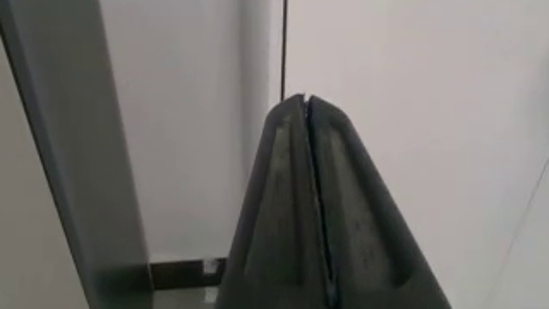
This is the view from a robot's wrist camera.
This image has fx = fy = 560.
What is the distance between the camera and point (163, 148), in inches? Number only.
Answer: 30.5
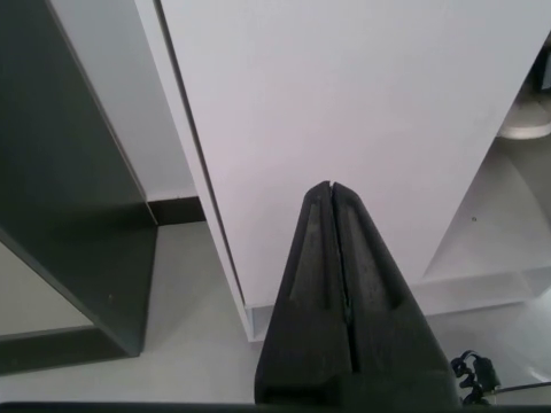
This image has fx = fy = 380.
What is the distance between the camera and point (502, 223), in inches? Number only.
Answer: 22.1
